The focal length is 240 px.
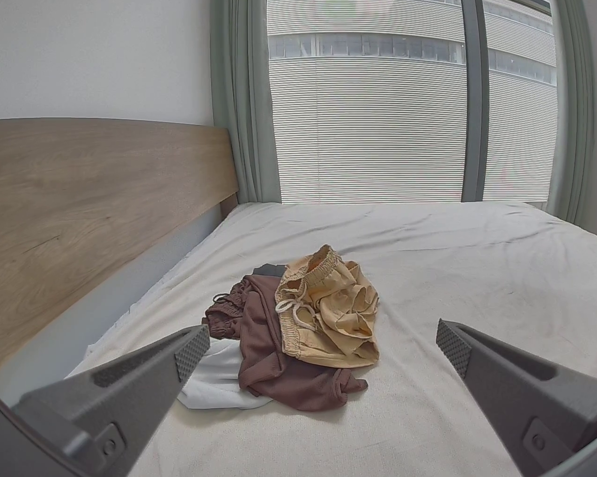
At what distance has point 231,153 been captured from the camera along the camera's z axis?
138.5cm

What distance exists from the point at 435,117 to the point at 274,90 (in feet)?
3.613

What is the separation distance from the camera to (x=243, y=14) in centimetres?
102.2

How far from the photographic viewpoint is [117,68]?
548 millimetres

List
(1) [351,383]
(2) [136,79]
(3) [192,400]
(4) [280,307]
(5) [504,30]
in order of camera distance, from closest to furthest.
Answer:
(3) [192,400] → (1) [351,383] → (4) [280,307] → (2) [136,79] → (5) [504,30]

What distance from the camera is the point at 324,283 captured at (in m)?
0.485

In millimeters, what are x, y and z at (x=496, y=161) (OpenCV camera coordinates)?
(1381, -502, 1306)

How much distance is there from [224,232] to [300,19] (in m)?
1.421

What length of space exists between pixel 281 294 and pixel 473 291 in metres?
0.512

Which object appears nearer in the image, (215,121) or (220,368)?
(220,368)

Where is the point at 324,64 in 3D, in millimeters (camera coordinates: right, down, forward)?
(152, -1097, 1287)

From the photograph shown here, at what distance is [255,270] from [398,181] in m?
1.259

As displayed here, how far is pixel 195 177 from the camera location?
989mm

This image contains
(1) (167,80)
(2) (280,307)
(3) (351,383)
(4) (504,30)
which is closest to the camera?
(3) (351,383)

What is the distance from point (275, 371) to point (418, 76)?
1751 millimetres

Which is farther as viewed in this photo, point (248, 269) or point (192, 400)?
point (248, 269)

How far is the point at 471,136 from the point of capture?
1.320 m

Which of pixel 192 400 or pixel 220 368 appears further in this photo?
pixel 220 368

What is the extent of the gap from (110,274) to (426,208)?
1.453m

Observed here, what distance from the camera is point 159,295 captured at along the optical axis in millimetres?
608

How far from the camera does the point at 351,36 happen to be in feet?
3.928

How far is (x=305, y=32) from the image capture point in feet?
3.984

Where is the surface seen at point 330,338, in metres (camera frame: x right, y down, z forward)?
(0.055, 0.181, 0.421)
